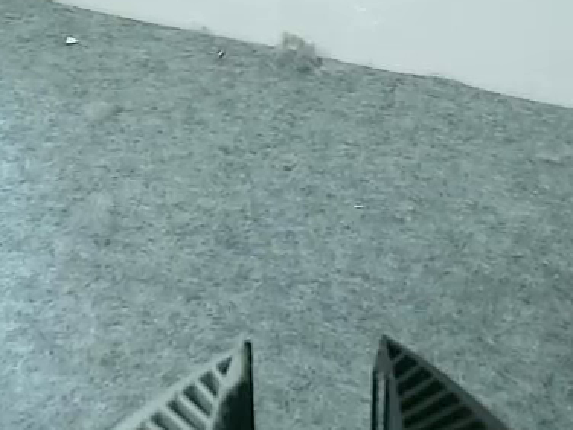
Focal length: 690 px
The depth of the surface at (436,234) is 34.3 centimetres.
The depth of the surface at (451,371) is 27.5 centimetres.
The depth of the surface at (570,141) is 41.3 centimetres.
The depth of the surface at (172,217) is 35.3 centimetres.
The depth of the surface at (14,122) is 42.3 centimetres.
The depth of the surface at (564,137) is 41.6 centimetres.
